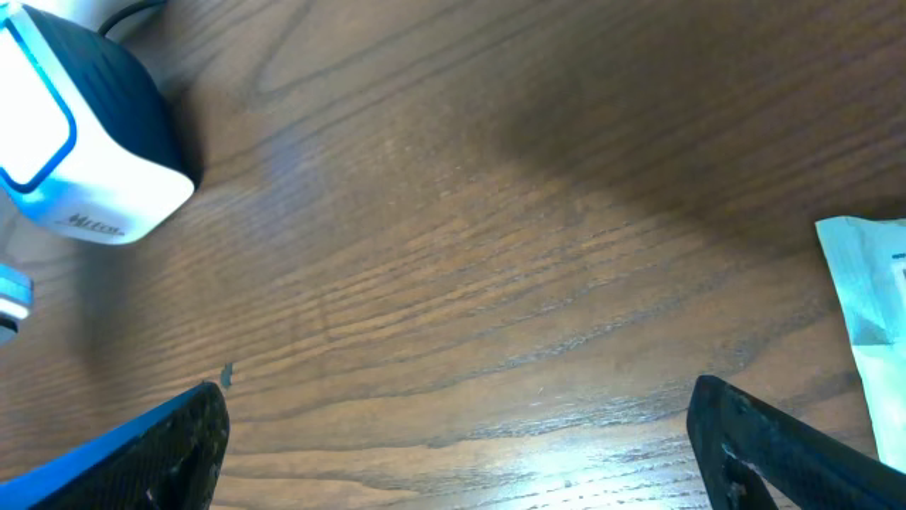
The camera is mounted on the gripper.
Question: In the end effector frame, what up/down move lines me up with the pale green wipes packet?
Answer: up by 0.013 m

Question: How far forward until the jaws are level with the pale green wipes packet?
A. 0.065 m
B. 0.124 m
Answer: A

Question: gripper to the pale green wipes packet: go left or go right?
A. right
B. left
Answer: A

